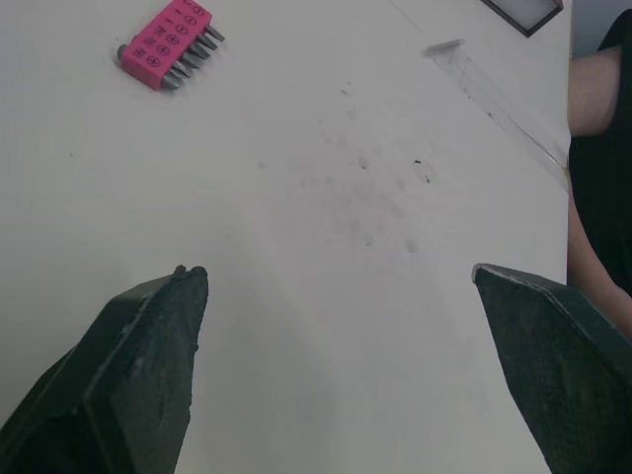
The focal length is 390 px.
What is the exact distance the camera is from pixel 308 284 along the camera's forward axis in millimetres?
163

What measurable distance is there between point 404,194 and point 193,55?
0.412 ft

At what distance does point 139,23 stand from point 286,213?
0.11 metres

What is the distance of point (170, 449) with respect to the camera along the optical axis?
7.1 centimetres

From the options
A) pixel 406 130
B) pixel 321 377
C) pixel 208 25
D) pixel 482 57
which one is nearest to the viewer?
pixel 321 377

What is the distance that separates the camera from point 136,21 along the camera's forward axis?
171mm

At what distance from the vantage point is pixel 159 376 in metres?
0.07

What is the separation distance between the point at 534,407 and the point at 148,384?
0.07 m

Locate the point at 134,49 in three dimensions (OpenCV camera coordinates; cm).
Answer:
(-7.3, -7.6, 15.6)

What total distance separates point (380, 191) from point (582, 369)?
0.15 m

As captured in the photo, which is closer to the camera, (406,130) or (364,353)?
(364,353)

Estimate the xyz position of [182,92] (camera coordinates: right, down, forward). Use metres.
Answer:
(-0.059, -0.065, 0.171)

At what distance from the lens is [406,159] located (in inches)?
8.98

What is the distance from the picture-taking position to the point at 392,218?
20.5cm

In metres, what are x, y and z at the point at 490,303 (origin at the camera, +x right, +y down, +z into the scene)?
(0.042, 0.015, 0.094)

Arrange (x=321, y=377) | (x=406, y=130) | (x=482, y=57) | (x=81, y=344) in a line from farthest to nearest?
1. (x=482, y=57)
2. (x=406, y=130)
3. (x=321, y=377)
4. (x=81, y=344)

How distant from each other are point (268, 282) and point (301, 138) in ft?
0.26

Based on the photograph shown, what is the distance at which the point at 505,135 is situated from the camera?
299mm

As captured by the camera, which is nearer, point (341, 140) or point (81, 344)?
point (81, 344)

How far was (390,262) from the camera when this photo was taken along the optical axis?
0.19 meters

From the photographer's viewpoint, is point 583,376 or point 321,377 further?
point 321,377

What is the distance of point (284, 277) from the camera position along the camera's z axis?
15.8cm
